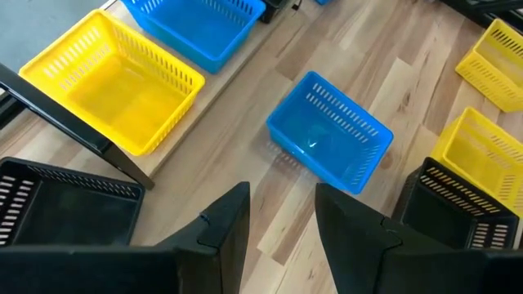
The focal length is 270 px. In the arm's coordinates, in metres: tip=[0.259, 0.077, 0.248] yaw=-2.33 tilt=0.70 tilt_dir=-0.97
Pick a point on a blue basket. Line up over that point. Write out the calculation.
Blue basket: pixel (324, 129)
Going straight down, the gripper lands at: (238, 227)
Offset right in the picture ~ 0.133 m
Offset up in the picture ~ 0.152 m
Picture right, in the arm's axes = (cos(yaw), sin(yaw)) = (cos(-2.33), sin(-2.33)) = (-0.688, -0.725)
Picture up, in the arm's axes = (-sin(yaw), cos(yaw)) = (0.725, -0.688)
Move = offset right * picture right + offset up * picture up = 0.133 * (-0.688, -0.725) + 0.152 * (0.725, -0.688) = (0.019, -0.201) m
Goal = tip + move = (0.259, 0.077) + (0.019, -0.201) = (0.278, -0.124) m
Length of the move = sqrt(0.019**2 + (-0.201)**2) = 0.202 m
Lined up to begin with (within 0.02 m)? 0.202 >= 0.02, so no
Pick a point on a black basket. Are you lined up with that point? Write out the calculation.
Black basket: pixel (445, 208)
Going straight down, the gripper lands at: (238, 227)
Offset right in the picture ~ 0.333 m
Offset up in the picture ~ 0.029 m
Picture right, in the arm's axes = (cos(yaw), sin(yaw)) = (cos(-2.33), sin(-2.33)) = (-0.688, -0.725)
Picture up, in the arm's axes = (-sin(yaw), cos(yaw)) = (0.725, -0.688)
Move = offset right * picture right + offset up * picture up = 0.333 * (-0.688, -0.725) + 0.029 * (0.725, -0.688) = (-0.208, -0.261) m
Goal = tip + move = (0.259, 0.077) + (-0.208, -0.261) = (0.051, -0.184) m
Length of the move = sqrt((-0.208)**2 + (-0.261)**2) = 0.334 m
Lined up (within 0.02 m)? 0.334 >= 0.02, so no
